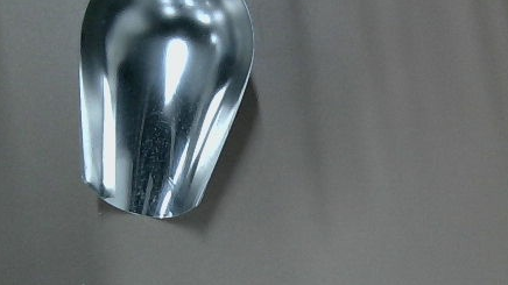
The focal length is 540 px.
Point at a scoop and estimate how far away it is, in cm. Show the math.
Pixel: (168, 25)
Edges: (79, 77), (246, 83)
Span in the image = sqrt((246 - 79)^2 + (83 - 77)^2) = 167 px
Actual span: about 9.4 cm
Depth = focal length * actual span / span in the image = 540 * 9.4 / 167 = 30.4 cm
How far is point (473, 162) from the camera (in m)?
0.353
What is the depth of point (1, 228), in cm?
32.9
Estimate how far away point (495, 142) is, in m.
0.354
